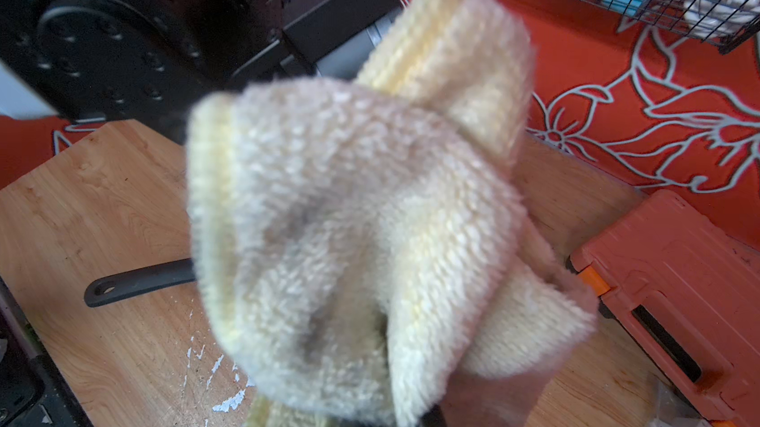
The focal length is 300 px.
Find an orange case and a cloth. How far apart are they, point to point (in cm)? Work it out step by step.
Orange case: at (751, 365), depth ≈ 33.0 cm
Cloth: at (347, 172), depth ≈ 5.4 cm
Offset in the image plane ≈ 42.5 cm
Depth offset = 33.0 - 5.4 = 27.6 cm
Straight-line distance = √(offset in the image plane² + depth offset²) = √(42.5² + 27.6²) = 50.7 cm
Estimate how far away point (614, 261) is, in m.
0.389
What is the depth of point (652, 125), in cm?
45.0
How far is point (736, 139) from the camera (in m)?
0.399
